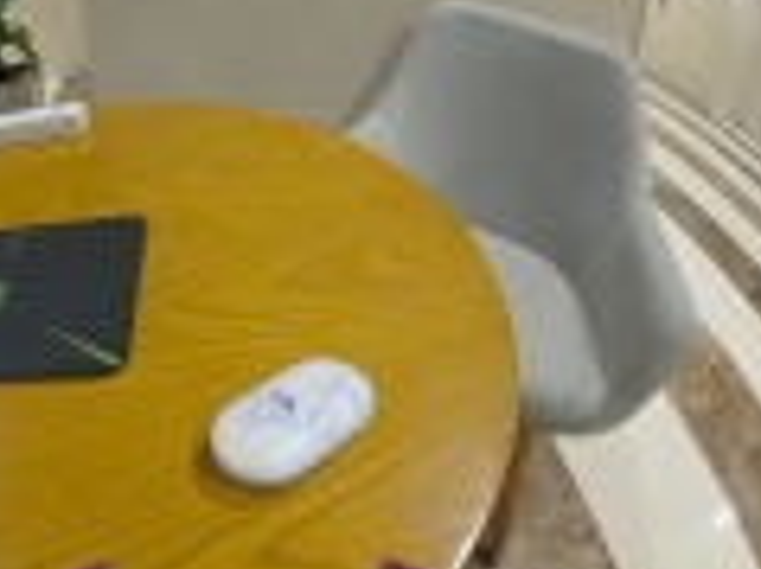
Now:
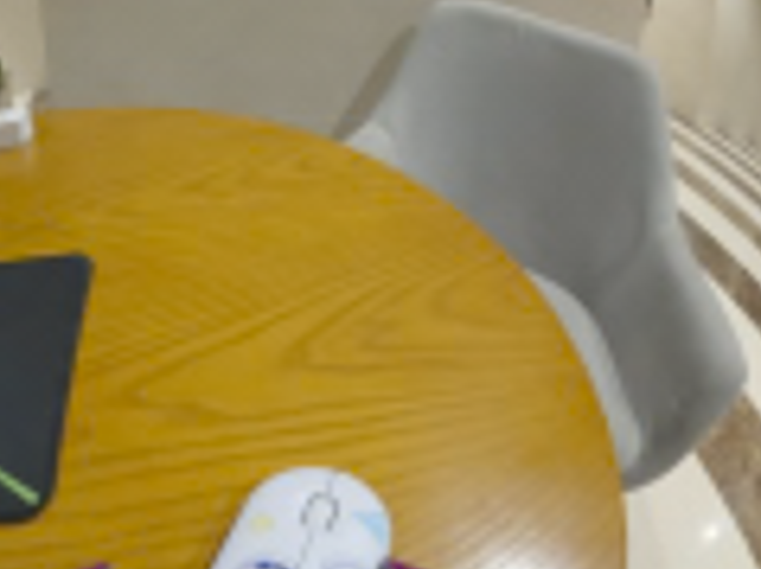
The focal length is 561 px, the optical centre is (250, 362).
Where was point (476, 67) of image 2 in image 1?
[468, 63]
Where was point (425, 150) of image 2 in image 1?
[421, 137]
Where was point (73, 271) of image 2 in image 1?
[134, 227]
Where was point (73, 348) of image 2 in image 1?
[138, 275]
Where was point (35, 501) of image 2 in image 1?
[116, 364]
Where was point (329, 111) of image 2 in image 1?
[338, 102]
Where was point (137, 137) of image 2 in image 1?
[174, 128]
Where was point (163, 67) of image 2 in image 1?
[190, 63]
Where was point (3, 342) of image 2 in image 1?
[86, 272]
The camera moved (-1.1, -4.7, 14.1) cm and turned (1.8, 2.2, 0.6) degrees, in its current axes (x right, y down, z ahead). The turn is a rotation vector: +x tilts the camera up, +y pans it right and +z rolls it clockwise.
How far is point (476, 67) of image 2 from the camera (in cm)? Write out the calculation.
In image 1: (468, 63)
Lens distortion: too large to triangulate
Depth by eye ≈ 85.4 cm
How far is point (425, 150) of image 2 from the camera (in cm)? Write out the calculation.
In image 1: (421, 137)
Lens distortion: too large to triangulate
Depth by eye ≈ 92.3 cm
